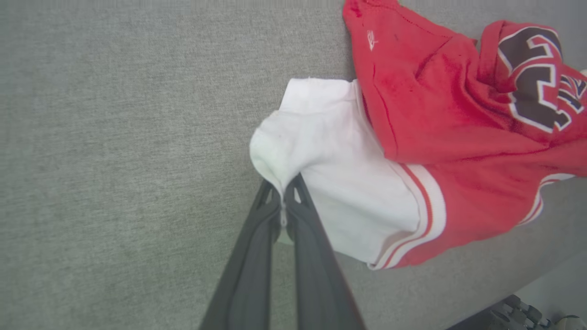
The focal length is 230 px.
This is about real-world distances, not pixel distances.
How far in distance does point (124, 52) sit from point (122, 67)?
12 mm

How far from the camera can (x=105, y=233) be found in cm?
12.2

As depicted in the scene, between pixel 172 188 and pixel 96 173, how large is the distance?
43mm

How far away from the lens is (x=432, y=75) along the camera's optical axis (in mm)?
174

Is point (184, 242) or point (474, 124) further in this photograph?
point (474, 124)

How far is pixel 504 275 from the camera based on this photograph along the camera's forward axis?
0.178 meters

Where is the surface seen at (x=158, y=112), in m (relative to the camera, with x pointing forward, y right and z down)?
(0.142, -0.085, -0.029)

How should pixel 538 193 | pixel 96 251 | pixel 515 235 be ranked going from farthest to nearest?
1. pixel 515 235
2. pixel 538 193
3. pixel 96 251

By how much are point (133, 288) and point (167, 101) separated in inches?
4.45

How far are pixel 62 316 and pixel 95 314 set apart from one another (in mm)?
17

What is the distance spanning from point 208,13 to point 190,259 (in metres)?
0.174

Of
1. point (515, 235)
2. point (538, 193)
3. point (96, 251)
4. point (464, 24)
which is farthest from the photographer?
point (464, 24)

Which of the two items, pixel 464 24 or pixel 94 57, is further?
pixel 464 24

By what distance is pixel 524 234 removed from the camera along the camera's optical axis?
19.0 cm

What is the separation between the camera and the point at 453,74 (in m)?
0.179

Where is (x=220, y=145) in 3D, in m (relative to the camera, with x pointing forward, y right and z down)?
(0.145, -0.046, -0.008)

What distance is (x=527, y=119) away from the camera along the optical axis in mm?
138

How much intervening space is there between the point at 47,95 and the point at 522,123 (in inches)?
12.06

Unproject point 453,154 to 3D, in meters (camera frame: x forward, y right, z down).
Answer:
(0.132, 0.097, -0.002)

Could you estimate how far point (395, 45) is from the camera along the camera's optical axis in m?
0.182

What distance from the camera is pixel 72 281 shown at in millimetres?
115

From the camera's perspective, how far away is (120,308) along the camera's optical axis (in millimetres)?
118

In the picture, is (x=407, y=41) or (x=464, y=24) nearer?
(x=407, y=41)
